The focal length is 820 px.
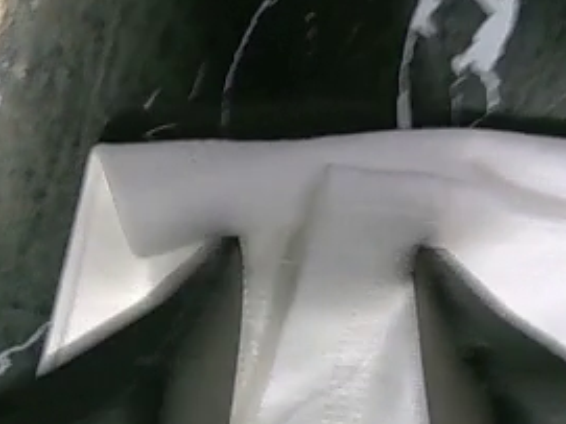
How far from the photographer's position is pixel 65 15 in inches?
5.23

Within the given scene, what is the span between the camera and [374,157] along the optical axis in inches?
5.67

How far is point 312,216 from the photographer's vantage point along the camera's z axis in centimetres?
14.7

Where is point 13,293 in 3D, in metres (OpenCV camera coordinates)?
(-0.050, 0.015, 0.158)

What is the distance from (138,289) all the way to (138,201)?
19mm

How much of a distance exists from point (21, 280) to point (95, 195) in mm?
24

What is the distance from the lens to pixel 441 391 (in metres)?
0.110

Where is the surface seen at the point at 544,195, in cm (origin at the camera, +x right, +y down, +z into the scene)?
(4.8, -0.3, 14.7)

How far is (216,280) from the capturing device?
0.124 meters

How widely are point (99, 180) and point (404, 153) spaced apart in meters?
0.054

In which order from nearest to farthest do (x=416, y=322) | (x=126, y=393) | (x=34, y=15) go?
(x=126, y=393) < (x=34, y=15) < (x=416, y=322)

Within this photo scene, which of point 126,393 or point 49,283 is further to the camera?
point 49,283

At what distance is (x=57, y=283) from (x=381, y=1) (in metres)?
0.080

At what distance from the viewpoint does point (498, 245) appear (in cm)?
15.0

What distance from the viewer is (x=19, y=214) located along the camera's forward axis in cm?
15.0

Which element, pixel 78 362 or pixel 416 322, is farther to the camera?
pixel 416 322

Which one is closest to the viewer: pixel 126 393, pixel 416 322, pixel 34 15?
pixel 126 393

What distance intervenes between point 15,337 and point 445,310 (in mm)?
91

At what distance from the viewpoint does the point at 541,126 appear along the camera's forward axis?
14.7 cm

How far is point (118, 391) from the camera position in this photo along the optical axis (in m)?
0.083

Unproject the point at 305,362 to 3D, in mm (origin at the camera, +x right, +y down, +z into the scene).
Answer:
(5, 29, 161)

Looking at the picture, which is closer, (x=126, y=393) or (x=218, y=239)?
(x=126, y=393)
